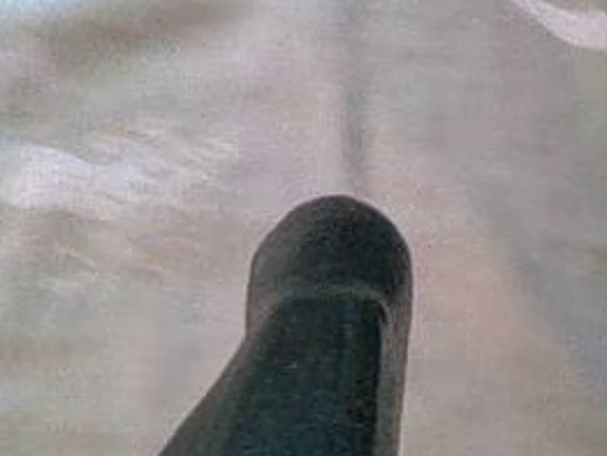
the spot at (200, 126) camera depth	0.302 metres
the spot at (478, 144) camera depth	0.332 metres
the spot at (38, 123) camera depth	0.288 metres
the spot at (89, 89) camera depth	0.298 metres
the spot at (66, 276) camera depth	0.269 metres
the spot at (480, 237) camera depth	0.314 metres
